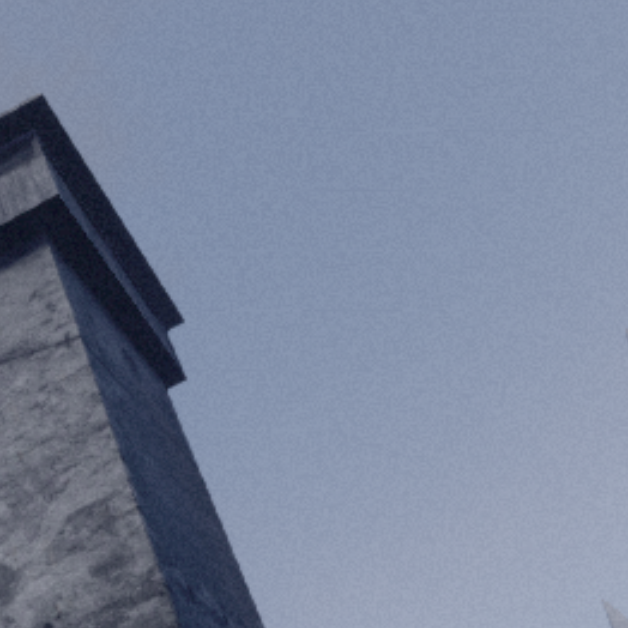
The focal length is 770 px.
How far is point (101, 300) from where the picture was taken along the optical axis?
10.4 m

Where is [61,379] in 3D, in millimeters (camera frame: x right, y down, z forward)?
(-2640, 724, 7805)

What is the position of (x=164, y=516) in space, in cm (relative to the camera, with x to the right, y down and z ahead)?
(-151, 204, 730)

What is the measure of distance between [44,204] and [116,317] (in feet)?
6.69

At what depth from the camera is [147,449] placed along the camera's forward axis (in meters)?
8.22

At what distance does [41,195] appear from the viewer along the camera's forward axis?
919 centimetres

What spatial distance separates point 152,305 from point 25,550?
21.4ft

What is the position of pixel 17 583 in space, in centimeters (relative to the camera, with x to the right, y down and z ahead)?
(-267, 243, 642)

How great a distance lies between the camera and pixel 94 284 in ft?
33.3

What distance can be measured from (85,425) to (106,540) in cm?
133

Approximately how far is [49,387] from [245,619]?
11.0 ft

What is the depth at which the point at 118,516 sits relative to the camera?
658 cm

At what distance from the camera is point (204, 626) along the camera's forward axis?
21.4 feet

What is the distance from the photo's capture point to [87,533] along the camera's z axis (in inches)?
258

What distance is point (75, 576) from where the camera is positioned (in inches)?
248

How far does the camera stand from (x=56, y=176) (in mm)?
9787

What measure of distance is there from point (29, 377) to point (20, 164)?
121 inches

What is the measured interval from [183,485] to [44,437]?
2114 millimetres
